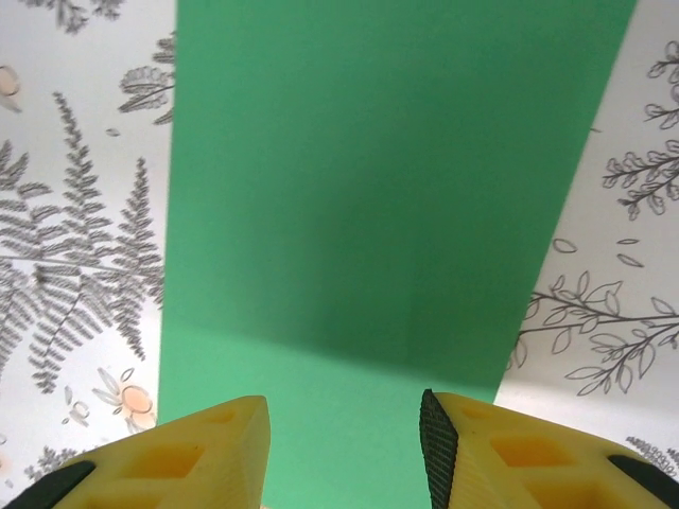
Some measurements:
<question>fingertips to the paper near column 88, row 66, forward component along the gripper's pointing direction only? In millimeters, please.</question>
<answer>46 millimeters more.</answer>
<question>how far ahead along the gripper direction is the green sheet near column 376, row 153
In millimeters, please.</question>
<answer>27 millimeters or so.</answer>
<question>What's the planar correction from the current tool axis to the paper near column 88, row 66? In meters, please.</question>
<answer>You'd move 0.066 meters left and 0.071 meters up.</answer>
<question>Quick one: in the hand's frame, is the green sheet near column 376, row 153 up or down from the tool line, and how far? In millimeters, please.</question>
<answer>Move the gripper 52 millimeters up.</answer>
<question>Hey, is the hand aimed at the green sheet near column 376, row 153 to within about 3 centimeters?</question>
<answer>No</answer>
